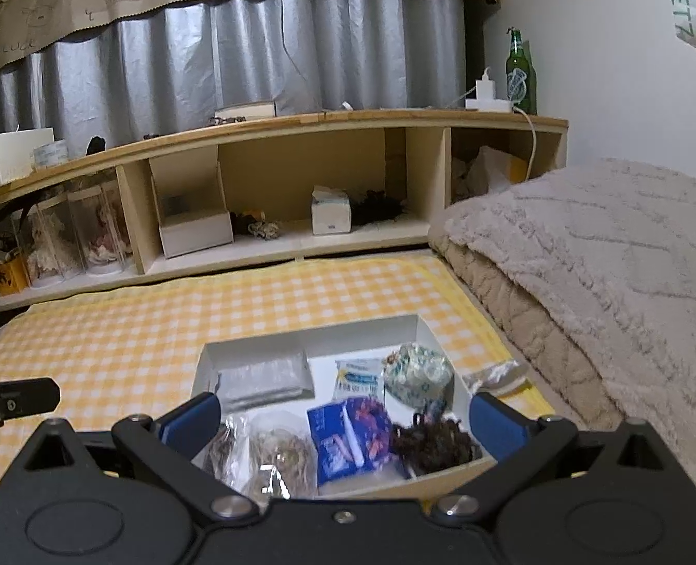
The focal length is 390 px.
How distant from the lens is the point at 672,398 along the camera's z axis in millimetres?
274

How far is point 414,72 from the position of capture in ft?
3.299

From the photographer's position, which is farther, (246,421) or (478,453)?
(246,421)

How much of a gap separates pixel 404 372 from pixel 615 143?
707 mm

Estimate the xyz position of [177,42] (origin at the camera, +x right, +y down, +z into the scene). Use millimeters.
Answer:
(-465, -663, 832)

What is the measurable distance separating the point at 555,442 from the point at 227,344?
0.509 m

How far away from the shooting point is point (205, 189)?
0.922 m

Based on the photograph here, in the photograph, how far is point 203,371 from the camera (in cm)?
49.0

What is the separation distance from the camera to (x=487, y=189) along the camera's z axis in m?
0.950

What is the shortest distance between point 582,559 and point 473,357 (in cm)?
53.7

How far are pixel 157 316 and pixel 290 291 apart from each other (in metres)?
0.263

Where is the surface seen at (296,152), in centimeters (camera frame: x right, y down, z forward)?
(-13.6, -34.5, 97.5)

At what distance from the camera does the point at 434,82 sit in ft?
3.369

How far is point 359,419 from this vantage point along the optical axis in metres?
0.383

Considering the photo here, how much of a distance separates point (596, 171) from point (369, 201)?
1.933ft

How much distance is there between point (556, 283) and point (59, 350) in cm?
83.9

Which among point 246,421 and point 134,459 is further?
point 246,421

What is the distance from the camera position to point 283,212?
3.386 feet

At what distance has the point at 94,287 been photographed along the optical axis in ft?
2.487

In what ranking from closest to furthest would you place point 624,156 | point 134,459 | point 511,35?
1. point 134,459
2. point 624,156
3. point 511,35

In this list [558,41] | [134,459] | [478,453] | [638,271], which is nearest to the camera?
[134,459]

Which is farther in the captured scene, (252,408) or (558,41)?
(558,41)

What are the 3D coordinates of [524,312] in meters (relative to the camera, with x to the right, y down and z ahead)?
(0.268, 0.043, 0.543)
